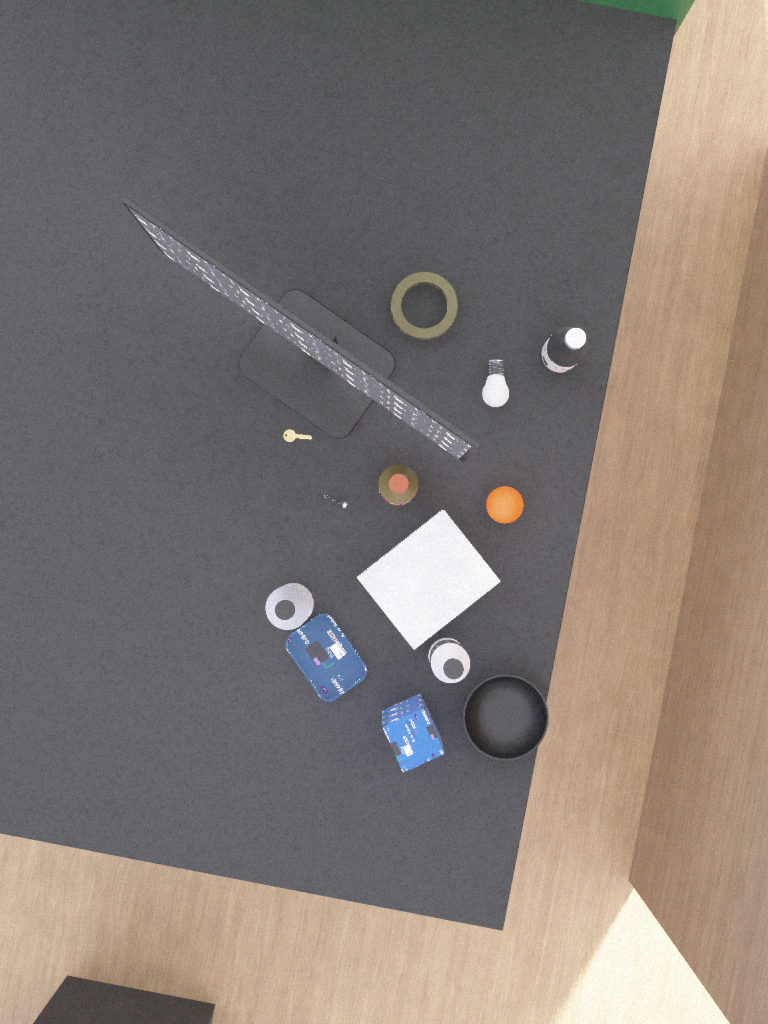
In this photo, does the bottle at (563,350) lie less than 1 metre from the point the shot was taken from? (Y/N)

N

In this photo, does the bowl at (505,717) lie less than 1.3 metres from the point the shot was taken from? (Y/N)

N

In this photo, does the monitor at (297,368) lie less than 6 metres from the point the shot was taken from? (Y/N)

Y

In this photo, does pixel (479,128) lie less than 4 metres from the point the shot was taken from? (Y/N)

Y

